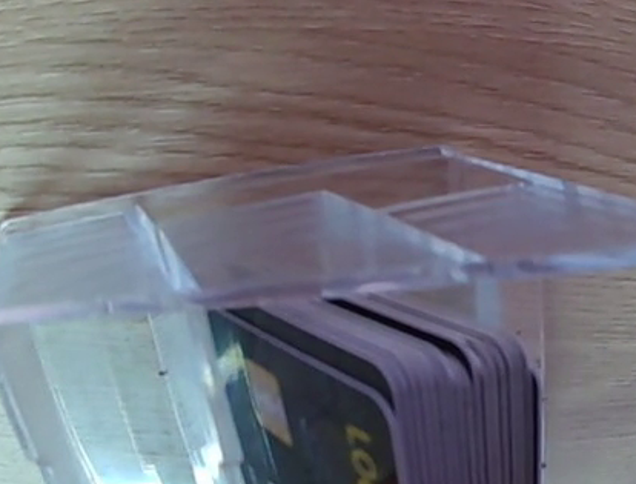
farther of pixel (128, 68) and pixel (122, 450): Pixel (122, 450)
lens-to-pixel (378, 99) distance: 11.8 cm
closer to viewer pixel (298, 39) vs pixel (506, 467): Pixel (506, 467)
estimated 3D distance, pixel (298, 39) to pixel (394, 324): 5.9 cm
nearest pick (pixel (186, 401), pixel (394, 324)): Pixel (394, 324)
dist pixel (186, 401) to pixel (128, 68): 6.8 cm
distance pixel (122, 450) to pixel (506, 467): 9.3 cm
